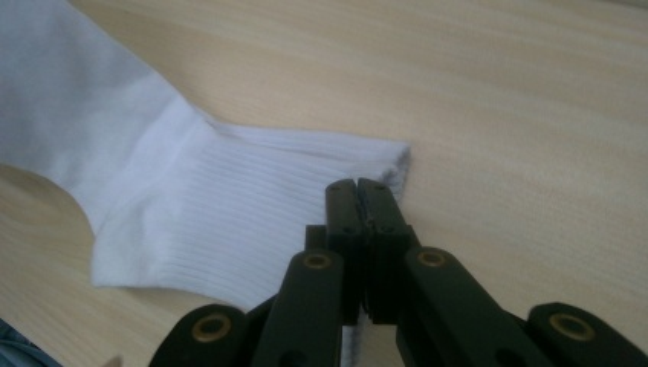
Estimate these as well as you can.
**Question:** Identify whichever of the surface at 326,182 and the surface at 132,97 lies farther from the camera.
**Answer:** The surface at 132,97.

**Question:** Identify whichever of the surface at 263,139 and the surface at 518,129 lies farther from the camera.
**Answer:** The surface at 263,139.

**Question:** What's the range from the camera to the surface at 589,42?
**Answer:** 13.7 centimetres.

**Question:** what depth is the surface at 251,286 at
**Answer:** 14.3 centimetres.

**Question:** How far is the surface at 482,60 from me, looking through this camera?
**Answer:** 14.5 centimetres.

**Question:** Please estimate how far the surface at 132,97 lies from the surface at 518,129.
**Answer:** 18.9 centimetres.

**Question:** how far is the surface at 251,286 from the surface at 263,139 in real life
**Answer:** 6.8 centimetres.

